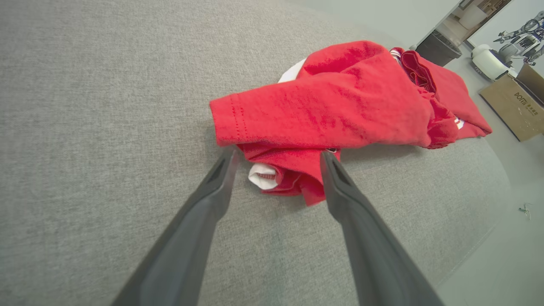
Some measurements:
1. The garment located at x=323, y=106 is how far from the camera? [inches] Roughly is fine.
6in.
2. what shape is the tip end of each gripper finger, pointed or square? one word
pointed
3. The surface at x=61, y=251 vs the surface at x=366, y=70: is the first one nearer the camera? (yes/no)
Yes.
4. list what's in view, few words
red garment, grey surface, gripper fingers, cardboard box, dark bin
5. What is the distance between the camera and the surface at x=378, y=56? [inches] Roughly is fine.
7in.
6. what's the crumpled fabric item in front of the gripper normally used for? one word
wearing
